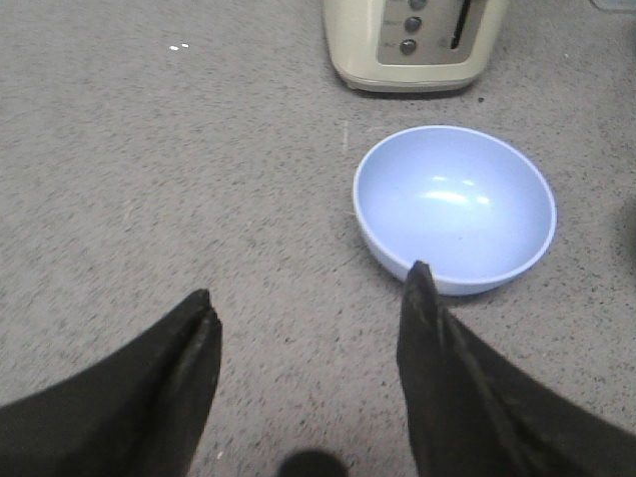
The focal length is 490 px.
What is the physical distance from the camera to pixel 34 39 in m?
0.514

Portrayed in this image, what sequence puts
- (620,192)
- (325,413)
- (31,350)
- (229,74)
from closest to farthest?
(325,413)
(31,350)
(620,192)
(229,74)

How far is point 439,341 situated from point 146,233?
31.8cm

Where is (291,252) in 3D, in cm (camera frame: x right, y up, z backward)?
(-1.9, -1.0, -36.6)

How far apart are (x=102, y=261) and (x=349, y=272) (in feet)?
0.587

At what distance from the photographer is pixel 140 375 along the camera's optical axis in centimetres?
7.8

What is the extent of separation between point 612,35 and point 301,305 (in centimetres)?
46.5

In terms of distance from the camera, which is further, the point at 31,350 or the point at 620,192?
the point at 620,192

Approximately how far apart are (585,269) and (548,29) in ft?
1.018

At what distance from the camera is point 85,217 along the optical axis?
382 mm

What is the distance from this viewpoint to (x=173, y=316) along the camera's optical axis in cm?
9.9

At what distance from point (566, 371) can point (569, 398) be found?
0.67 inches

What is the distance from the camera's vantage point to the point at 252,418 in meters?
0.300

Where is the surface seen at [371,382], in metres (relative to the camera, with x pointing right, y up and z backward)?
(0.033, -0.090, -0.313)

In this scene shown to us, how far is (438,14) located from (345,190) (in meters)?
0.158

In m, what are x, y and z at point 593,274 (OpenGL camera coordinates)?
(0.199, -0.025, -0.359)

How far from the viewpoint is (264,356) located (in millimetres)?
321

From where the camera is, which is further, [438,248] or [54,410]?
[438,248]

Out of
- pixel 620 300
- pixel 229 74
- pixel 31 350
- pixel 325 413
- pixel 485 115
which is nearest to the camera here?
pixel 325 413

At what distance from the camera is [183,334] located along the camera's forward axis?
0.309 feet

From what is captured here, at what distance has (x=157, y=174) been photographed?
1.338 ft

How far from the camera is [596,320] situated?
33.9 cm

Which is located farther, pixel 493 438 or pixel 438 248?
pixel 438 248
